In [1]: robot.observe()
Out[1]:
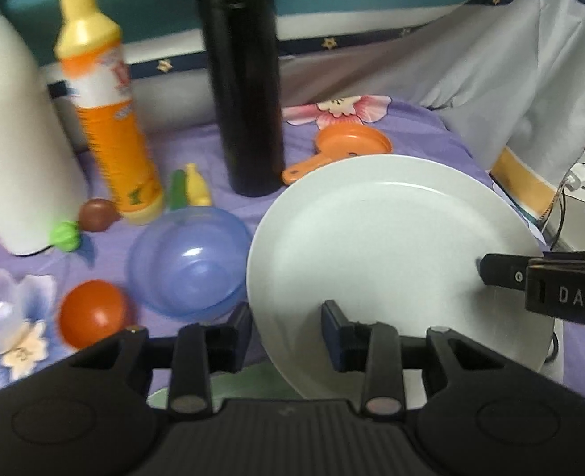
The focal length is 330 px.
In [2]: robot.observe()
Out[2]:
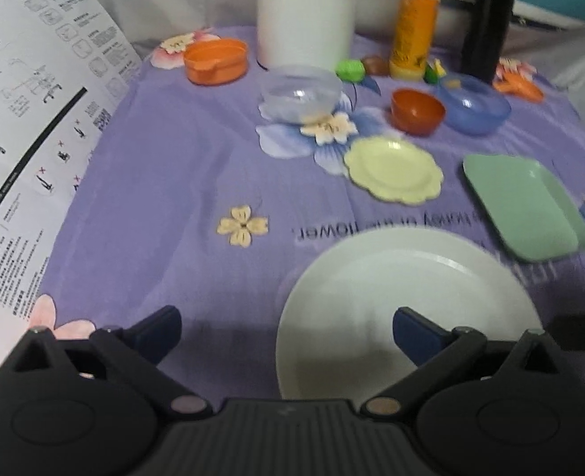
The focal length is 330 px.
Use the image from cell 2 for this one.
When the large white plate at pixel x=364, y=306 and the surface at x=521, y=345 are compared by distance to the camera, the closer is the surface at x=521, y=345.
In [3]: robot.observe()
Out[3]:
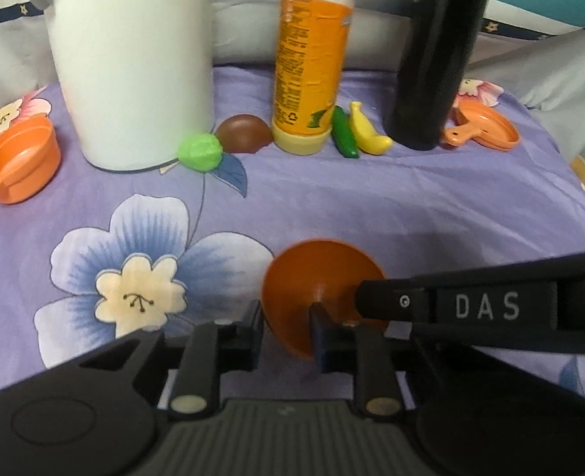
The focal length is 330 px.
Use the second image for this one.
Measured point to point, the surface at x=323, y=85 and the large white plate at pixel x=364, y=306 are 0.270 metres apart.
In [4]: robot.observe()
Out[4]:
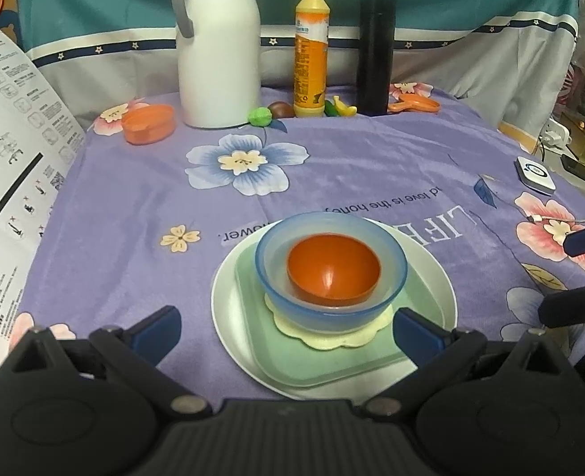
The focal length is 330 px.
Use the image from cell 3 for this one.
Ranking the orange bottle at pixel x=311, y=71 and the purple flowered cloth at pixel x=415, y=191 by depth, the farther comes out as the purple flowered cloth.
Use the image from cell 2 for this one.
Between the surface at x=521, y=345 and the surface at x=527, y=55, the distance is 0.703 metres.
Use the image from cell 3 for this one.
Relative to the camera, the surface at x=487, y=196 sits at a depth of 0.288 metres.
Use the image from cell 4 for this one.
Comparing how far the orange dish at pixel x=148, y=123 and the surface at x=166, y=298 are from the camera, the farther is the orange dish at pixel x=148, y=123.
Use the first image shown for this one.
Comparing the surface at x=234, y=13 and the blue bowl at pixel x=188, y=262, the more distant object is the blue bowl at pixel x=188, y=262.
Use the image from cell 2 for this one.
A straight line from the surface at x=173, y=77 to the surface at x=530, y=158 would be 0.503 metres long.
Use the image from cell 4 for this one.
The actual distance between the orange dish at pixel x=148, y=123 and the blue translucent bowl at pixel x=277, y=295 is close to 0.394 metres.
